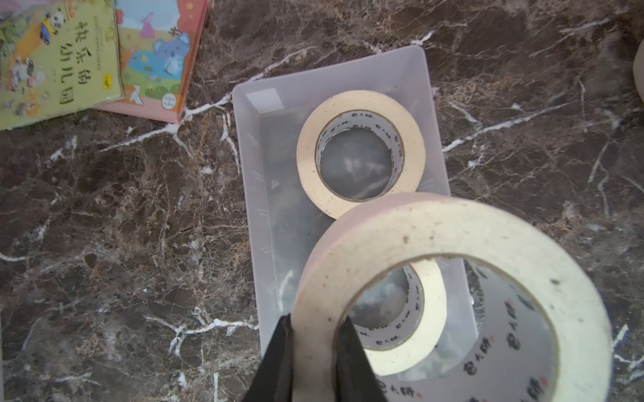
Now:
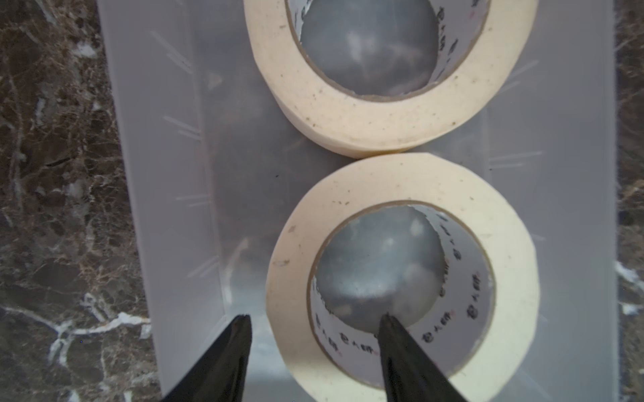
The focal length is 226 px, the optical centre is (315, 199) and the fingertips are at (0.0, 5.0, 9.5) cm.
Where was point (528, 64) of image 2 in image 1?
[430, 179]
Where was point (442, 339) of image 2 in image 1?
[404, 325]
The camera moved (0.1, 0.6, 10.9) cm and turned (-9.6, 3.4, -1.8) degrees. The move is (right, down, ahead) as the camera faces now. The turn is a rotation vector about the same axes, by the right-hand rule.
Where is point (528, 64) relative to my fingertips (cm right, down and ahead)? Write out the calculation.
Same point in image 1: (430, 179)
Lens distortion: small
With the camera's turn undone = (430, 179) rotated by (9.6, -3.4, 1.8) degrees = (418, 144)
Shift in x = 418 − 528 = -110 px
Pixels from centre = 418 − 315 = 103 px
Depth = (focal length × move right − pixels from centre × move ahead) / shift = (226 × 0.1 − 103 × 10.9) / (-110) = (22.6 − 1122.7) / (-110) = -1100.1 / (-110) = 10.0 cm
Right of the camera ≈ 9.4 cm
Down from the camera ≈ -5.6 cm
Offset = (right, down, depth) − fingertips = (9.4, -5.6, 10.0) − (0.0, 5.0, 9.5) = (9.4, -10.6, 0.5) cm
Between the fingers? no
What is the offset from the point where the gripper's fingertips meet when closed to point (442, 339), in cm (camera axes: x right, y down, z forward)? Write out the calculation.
Same point in image 1: (404, 325)
Lens distortion: small
With the camera's turn undone = (404, 325) rotated by (9.6, -3.4, 1.8) degrees = (380, 280)
Shift in x = 380 − 442 = -62 px
Pixels from centre = 380 − 315 = 65 px
Depth = (focal length × move right − pixels from centre × move ahead) / shift = (226 × 0.1 − 65 × 10.9) / (-62) = (22.6 − 708.5) / (-62) = -685.9 / (-62) = 11.1 cm
Right of the camera ≈ 6.3 cm
Down from the camera ≈ 6.5 cm
Offset = (right, down, depth) − fingertips = (6.3, 6.5, 11.1) − (0.0, 5.0, 9.5) = (6.3, 1.5, 1.6) cm
Between the fingers? no
